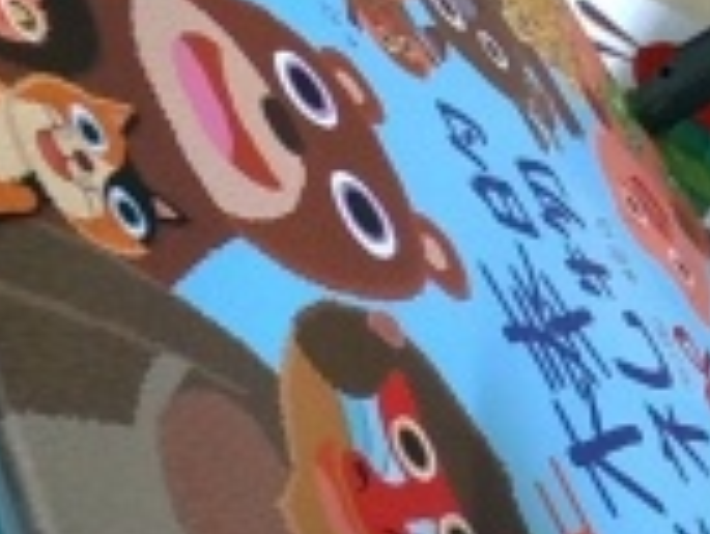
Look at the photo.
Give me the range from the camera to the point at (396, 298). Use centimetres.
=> 14.4 centimetres.
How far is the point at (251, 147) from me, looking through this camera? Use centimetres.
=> Roughly 13.5 centimetres.
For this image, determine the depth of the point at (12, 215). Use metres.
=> I'd estimate 0.095 metres.
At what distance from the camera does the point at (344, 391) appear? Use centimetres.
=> Depth: 12.2 centimetres.
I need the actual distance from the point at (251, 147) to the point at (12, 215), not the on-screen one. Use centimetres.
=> Approximately 4.4 centimetres.
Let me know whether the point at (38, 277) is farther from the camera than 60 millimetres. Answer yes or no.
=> Yes.
